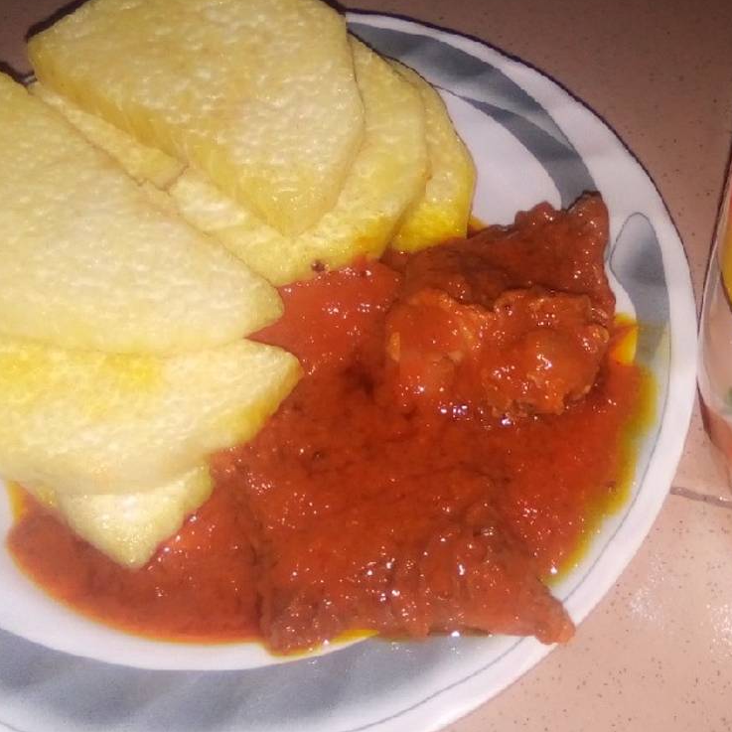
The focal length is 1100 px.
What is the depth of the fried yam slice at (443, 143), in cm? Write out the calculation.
Opposite edges: (410, 68), (409, 252)
Actual size ≈ 5.6 cm
Size in pixels = √((410 - 409)² + (252 - 68)²) = 184 px
Depth = focal length × actual size / size in pixels = 1100 × 5.6 / 184 = 33.5 cm
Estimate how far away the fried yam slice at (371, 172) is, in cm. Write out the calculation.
Opposite edges: (224, 248), (420, 98)
Actual size ≈ 7.1 cm
Size in pixels = √((420 - 224)² + (248 - 98)²) = 247 px
Depth = focal length × actual size / size in pixels = 1100 × 7.1 / 247 = 31.6 cm
